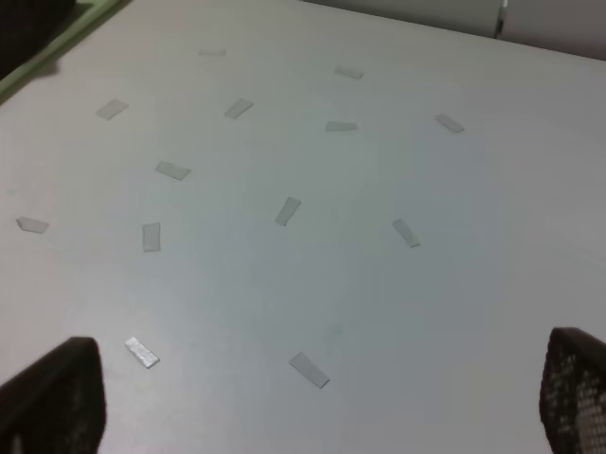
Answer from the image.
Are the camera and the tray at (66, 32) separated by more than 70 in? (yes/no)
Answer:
No
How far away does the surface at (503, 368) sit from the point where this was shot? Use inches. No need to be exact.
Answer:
~16 in
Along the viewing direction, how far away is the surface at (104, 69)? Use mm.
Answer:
~659 mm
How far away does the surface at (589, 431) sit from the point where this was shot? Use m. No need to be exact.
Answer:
~0.10 m
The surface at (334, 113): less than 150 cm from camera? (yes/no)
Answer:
Yes
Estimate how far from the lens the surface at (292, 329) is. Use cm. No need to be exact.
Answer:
~43 cm
